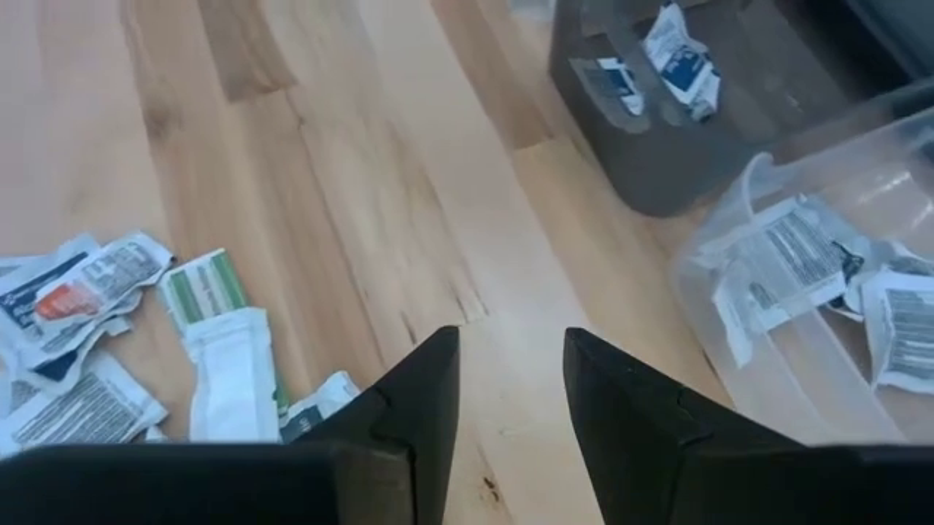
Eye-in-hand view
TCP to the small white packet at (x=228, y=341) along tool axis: 9.1 centimetres
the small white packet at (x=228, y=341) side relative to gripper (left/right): left
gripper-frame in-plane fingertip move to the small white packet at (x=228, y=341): left 11.8 centimetres, then down 5.2 centimetres
